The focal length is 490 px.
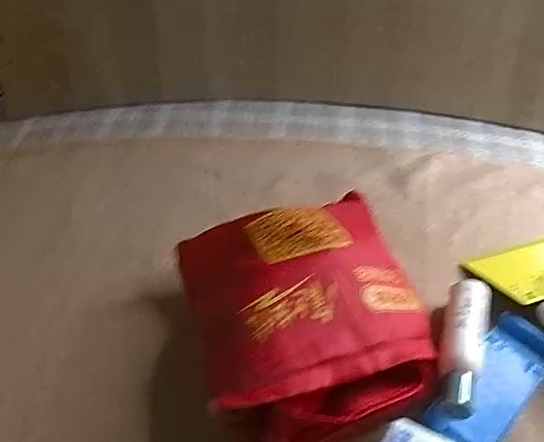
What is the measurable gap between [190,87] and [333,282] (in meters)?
0.252

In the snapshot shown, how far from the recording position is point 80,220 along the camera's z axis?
0.309 meters

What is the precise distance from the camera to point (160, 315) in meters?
0.250

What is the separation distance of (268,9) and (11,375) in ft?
0.966

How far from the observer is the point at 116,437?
202 mm

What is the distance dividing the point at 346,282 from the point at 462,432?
84 millimetres

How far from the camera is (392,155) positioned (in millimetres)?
320

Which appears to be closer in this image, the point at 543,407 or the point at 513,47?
the point at 543,407

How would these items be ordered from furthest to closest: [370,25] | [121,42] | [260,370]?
1. [121,42]
2. [370,25]
3. [260,370]

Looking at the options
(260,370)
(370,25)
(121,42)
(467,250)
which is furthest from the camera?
(121,42)

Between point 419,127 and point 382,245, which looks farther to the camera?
point 419,127

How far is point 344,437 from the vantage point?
0.194 metres

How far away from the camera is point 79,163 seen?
14.07 inches

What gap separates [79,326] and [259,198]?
0.129 meters

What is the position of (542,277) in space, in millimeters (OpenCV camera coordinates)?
(148, 26, 239)

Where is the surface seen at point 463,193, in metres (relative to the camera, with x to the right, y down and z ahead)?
(0.118, -0.021, 0.291)

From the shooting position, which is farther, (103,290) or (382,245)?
(103,290)

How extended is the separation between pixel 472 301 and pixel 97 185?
0.842 feet

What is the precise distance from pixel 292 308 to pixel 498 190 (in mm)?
177

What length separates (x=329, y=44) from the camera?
35.4 cm

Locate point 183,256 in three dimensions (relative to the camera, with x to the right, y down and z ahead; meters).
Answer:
(-0.046, 0.017, 0.251)

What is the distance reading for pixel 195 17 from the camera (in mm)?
361

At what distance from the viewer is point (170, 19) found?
0.364m
